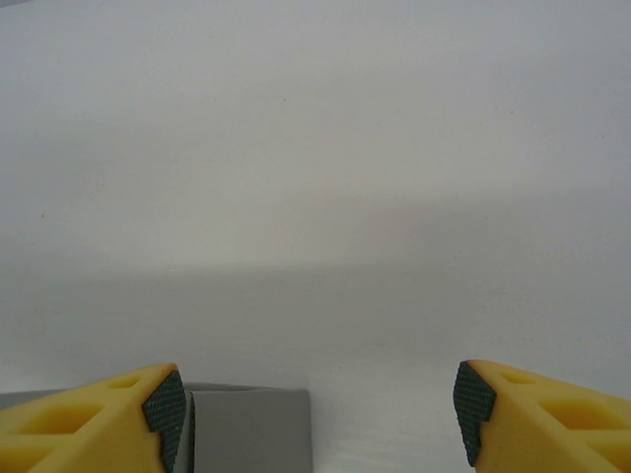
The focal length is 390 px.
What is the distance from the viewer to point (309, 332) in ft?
0.675

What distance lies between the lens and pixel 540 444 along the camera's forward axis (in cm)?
6.1

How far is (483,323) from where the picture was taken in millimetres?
185

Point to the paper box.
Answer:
(246,429)

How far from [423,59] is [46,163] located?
0.320 metres

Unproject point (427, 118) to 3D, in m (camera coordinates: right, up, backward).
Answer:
(0.069, 0.074, -0.241)

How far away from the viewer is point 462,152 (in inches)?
8.86

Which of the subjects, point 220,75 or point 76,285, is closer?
point 76,285

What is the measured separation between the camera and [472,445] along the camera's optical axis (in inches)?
3.41

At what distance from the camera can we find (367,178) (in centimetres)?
23.5

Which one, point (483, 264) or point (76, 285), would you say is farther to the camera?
point (76, 285)

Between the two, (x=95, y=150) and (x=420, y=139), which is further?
(x=95, y=150)

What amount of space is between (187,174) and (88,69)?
20.1cm

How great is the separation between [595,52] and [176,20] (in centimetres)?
34.4

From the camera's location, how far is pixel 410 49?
268 mm

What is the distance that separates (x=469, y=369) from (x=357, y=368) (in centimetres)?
11.1

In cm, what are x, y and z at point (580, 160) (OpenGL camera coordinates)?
(14.0, 4.0, -20.4)

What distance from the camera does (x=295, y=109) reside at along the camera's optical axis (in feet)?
0.901
